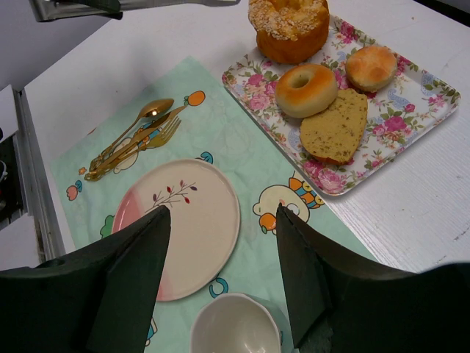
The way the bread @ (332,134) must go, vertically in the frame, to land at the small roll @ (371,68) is up.
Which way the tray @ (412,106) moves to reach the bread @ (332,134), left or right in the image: left.
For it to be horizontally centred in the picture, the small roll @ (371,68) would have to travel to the left.
